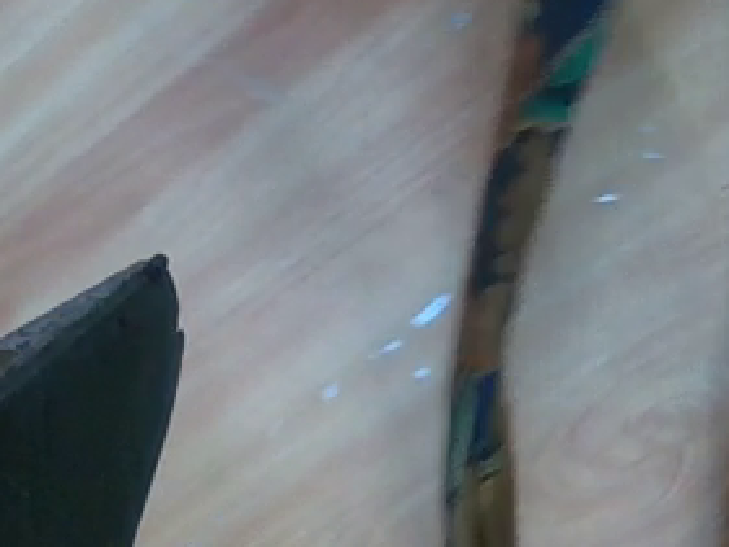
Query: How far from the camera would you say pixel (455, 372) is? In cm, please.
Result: 21.2 cm
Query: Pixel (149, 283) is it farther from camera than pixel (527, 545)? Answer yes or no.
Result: No
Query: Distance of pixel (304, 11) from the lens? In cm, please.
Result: 18.5 cm
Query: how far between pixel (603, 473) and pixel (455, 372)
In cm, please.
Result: 3.6 cm
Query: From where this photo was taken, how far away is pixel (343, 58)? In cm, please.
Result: 18.8 cm
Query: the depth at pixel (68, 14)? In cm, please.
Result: 19.2 cm
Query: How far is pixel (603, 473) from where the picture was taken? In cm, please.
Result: 21.7 cm
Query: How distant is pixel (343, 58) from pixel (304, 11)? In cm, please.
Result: 1.0 cm
